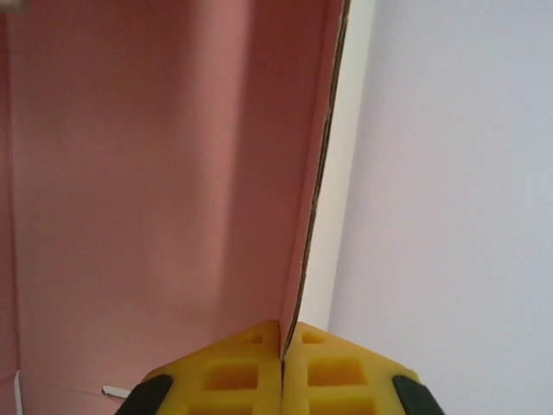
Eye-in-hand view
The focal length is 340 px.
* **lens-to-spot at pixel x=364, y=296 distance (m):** 0.597
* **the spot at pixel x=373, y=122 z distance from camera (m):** 0.511
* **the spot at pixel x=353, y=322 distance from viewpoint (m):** 0.620
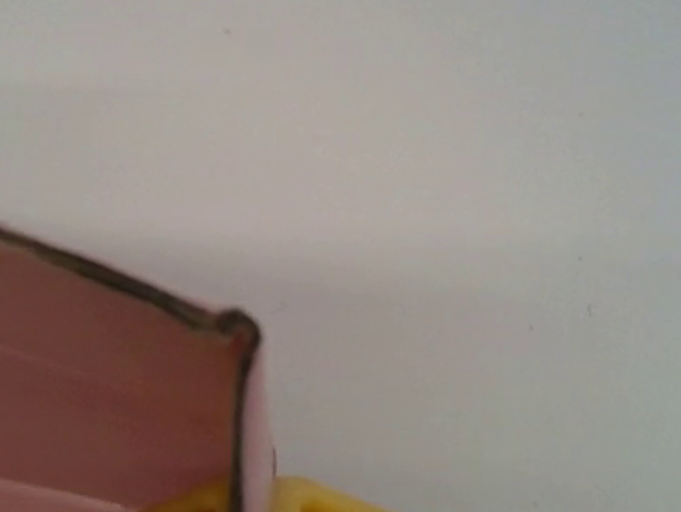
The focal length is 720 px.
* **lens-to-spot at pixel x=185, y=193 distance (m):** 0.256
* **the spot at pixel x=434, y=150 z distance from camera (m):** 0.282
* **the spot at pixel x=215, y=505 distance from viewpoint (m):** 0.082
